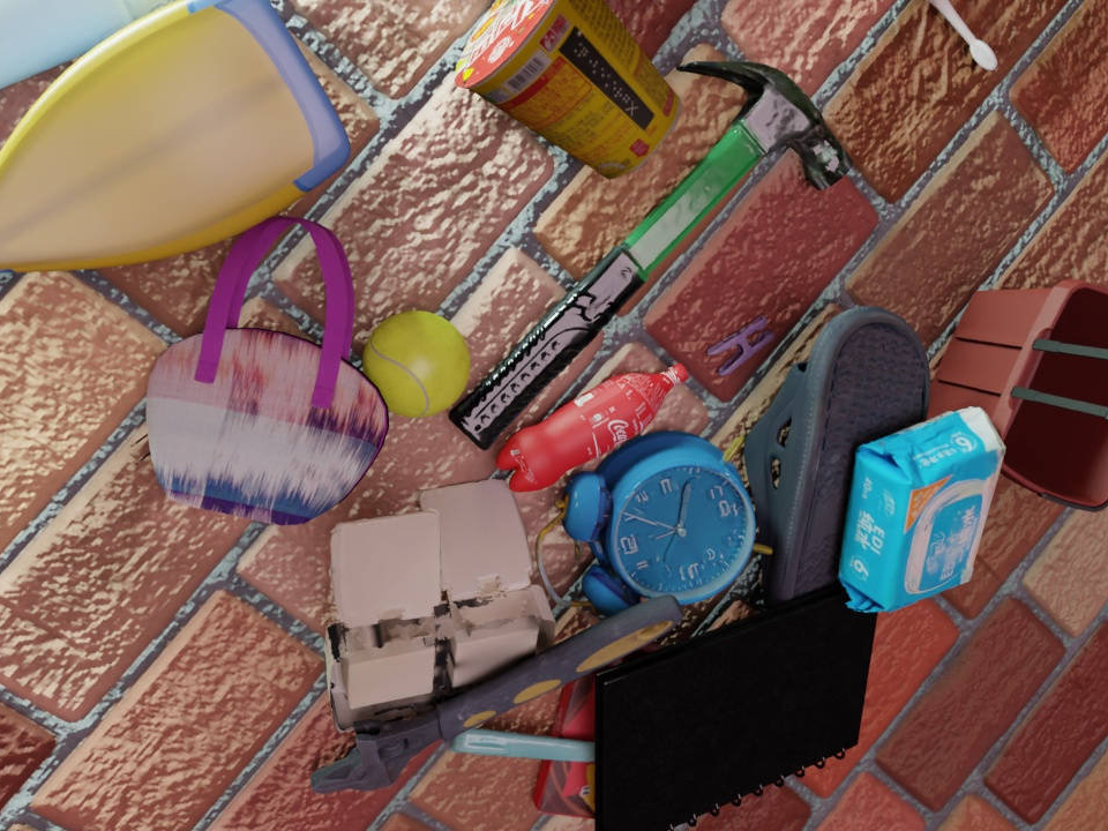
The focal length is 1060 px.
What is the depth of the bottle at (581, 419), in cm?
70.4
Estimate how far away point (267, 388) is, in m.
0.577
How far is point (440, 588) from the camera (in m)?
0.630
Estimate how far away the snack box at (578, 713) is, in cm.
76.7
